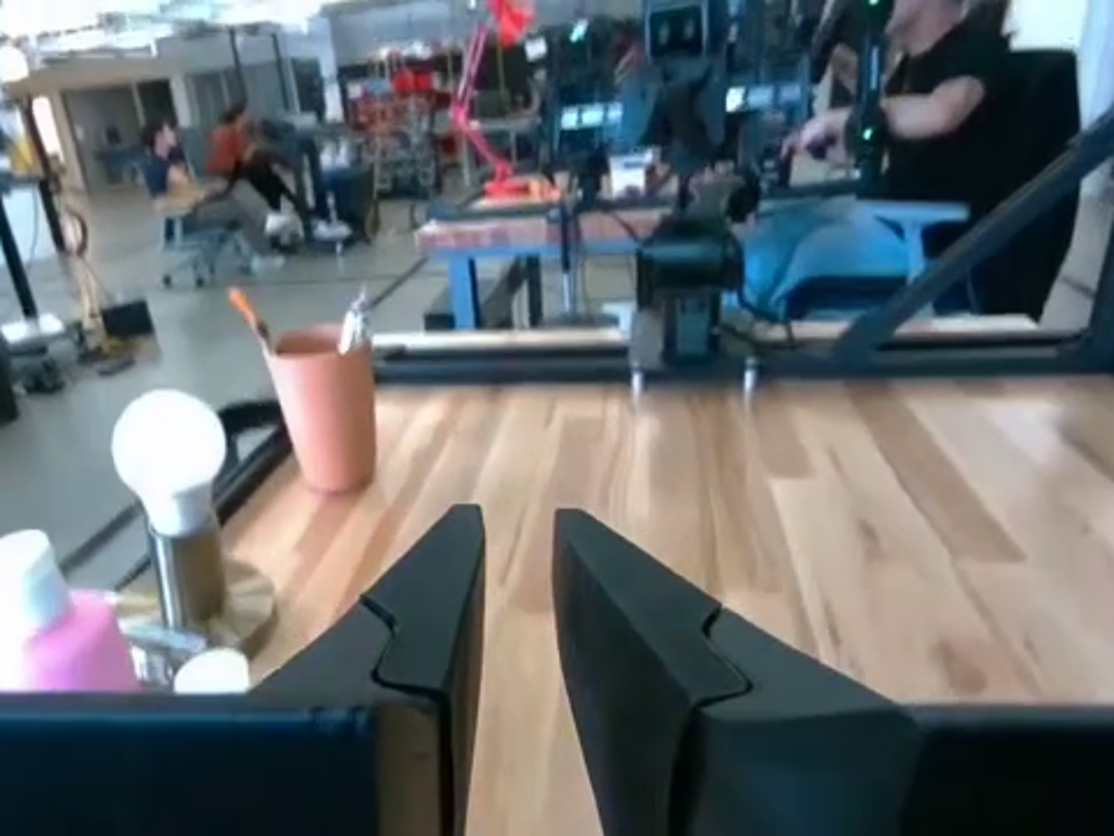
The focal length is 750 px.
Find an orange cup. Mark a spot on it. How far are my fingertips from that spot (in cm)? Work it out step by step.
Where the fingertips would meet: at (522, 555), depth ≈ 11.0 cm
Orange cup: at (321, 379), depth ≈ 56.5 cm
Ahead = object depth - fingertip depth = 56.5 - 11.0 = 45.5 cm
Right of the fingertips ≈ -10.8 cm
Down from the fingertips ≈ -5.2 cm
Distance = √(ahead² + right² + down²) = √(45.5² + (-10.8)² + (-5.2)²) = 47.1 cm
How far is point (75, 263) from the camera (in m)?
4.568
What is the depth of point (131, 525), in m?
2.354
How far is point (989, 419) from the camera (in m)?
0.616
